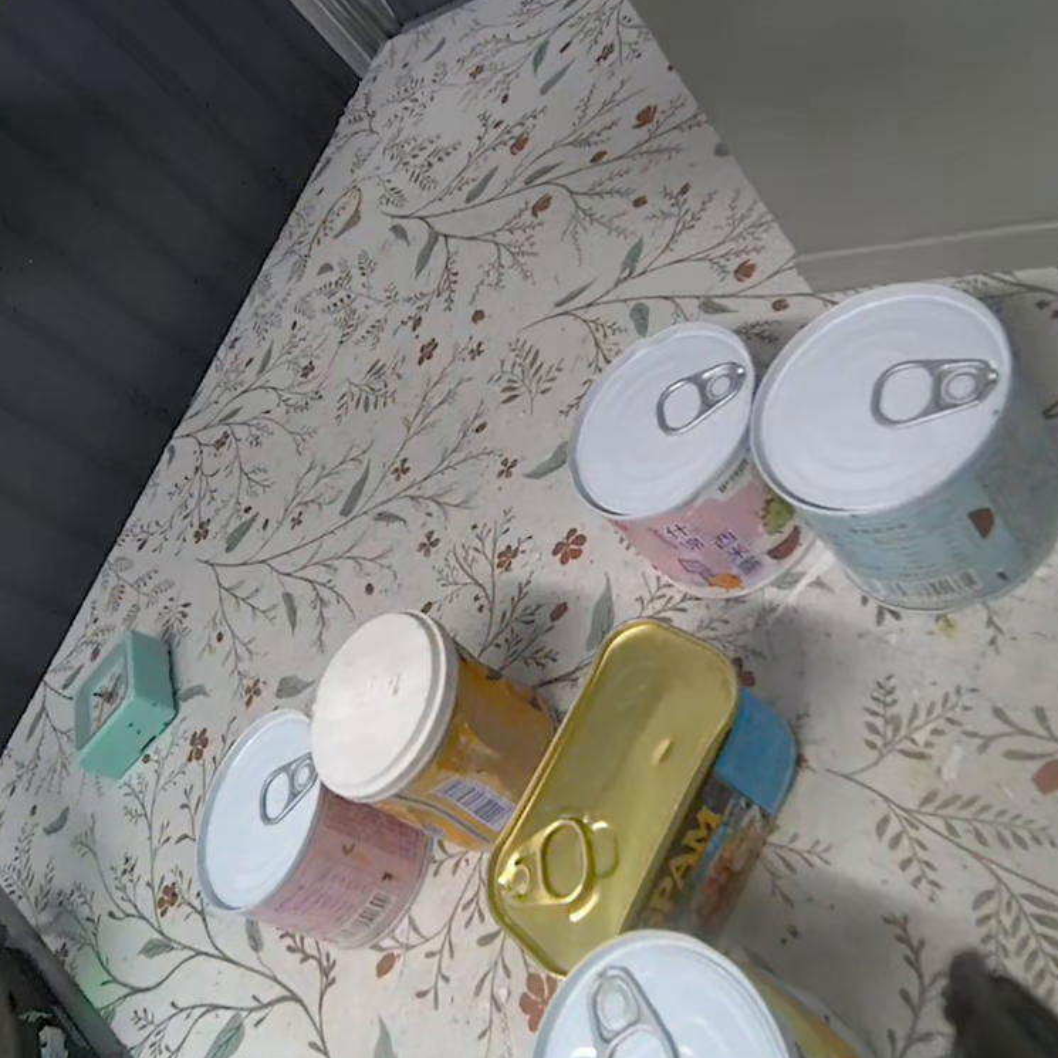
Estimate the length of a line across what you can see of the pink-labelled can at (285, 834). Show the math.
Actual size ≈ 9.1 cm
Opposite edges: (219, 769), (384, 931)
Size in pixels = √((384 − 219)² + (931 − 769)²) = 231 px
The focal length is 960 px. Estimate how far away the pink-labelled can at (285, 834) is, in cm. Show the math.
Distance = focal length × actual size ÷ size in pixels = 960 × 9.1 ÷ 231 = 37.8 cm
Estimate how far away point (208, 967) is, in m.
0.443
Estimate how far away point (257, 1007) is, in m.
0.411
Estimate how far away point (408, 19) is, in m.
0.914
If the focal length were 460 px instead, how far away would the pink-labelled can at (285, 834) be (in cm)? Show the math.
Distance = focal length × actual size ÷ size in pixels = 460 × 9.1 ÷ 231 = 18.1 cm
